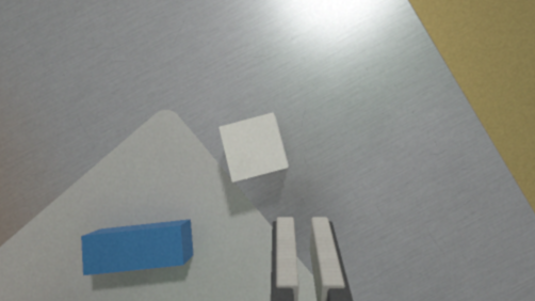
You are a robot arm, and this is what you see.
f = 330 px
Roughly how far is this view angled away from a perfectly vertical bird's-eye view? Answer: about 5°
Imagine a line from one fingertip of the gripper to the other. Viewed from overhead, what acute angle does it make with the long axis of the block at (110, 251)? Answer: about 7°
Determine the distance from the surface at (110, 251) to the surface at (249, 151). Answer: about 13 centimetres
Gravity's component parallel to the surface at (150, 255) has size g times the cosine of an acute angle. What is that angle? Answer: about 90°
